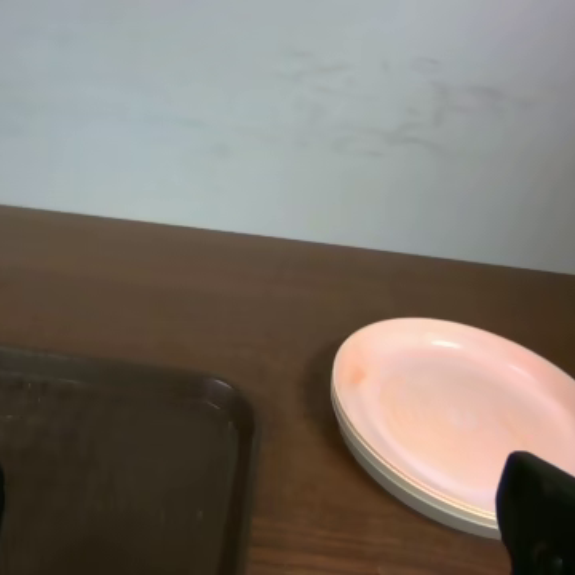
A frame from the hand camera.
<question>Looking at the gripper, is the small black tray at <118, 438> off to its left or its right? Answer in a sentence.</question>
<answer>With the gripper as reference, the small black tray at <118, 438> sits to the left.</answer>
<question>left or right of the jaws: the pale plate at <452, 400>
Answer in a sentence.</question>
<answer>The lateral correction needed for the pale plate at <452, 400> is to the right.</answer>
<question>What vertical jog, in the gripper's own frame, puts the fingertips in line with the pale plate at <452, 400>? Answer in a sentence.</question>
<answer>In the gripper frame, the vertical correction needed to align with the pale plate at <452, 400> is 159 mm down.</answer>
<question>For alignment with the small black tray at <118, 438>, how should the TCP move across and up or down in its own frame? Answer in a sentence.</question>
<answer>The in-plane displacement from the gripper axis to the small black tray at <118, 438> amounts to 83 mm to the left and 153 mm down.</answer>
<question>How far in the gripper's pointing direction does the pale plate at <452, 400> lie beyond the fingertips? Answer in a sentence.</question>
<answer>Measured along the approach axis, the fingertips are short of the pale plate at <452, 400> by 235 mm.</answer>
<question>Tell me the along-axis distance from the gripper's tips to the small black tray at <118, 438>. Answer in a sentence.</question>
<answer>The forward offset of the small black tray at <118, 438> from the gripper's fingertips along the gripper's axis is 185 mm.</answer>
